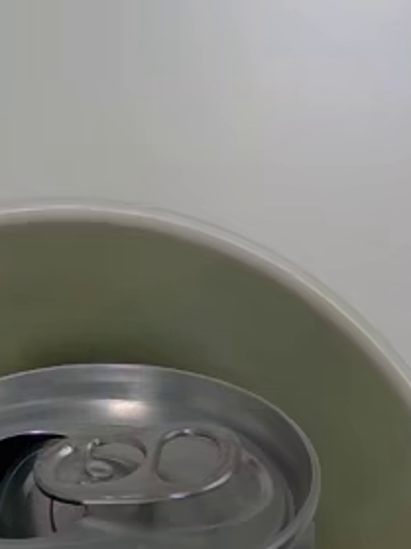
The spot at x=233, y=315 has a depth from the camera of 23 centimetres.
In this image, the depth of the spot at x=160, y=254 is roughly 21 centimetres.
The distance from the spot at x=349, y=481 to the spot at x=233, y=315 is 6 centimetres.
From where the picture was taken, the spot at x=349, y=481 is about 24 centimetres away.
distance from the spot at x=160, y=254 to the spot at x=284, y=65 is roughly 32 centimetres
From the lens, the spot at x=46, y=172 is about 45 centimetres away.
